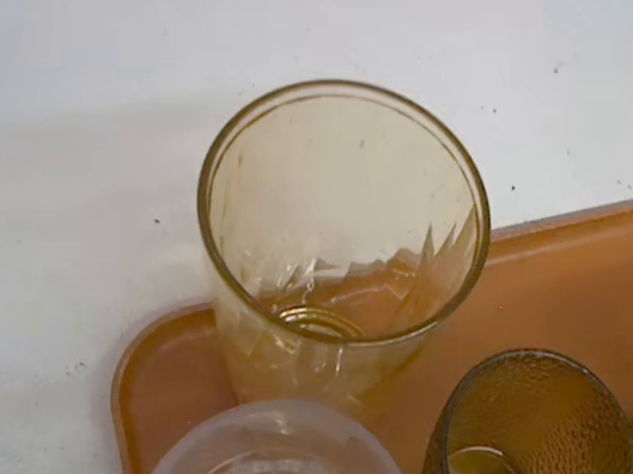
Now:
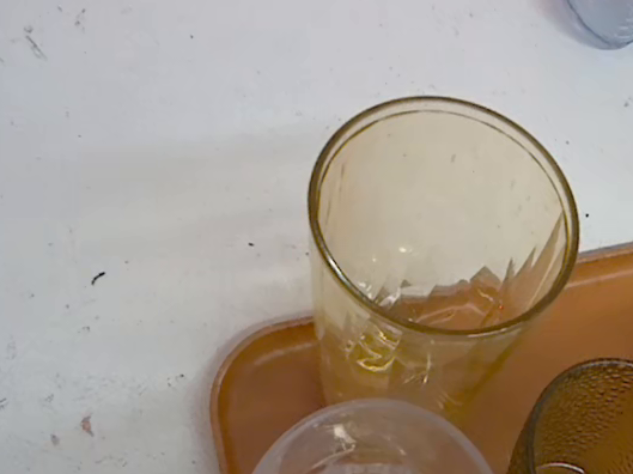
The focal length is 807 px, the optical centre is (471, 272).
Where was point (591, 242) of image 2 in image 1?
[514, 219]
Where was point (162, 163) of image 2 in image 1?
[58, 132]
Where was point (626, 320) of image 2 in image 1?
[550, 296]
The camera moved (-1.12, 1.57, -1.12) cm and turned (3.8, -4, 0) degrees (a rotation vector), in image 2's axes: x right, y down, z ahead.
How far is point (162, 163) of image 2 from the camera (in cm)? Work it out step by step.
Match in image 1: (58, 132)
Lens distortion: small, but non-square pixels can throw off triangulation
Depth by eye ≈ 39.8 cm
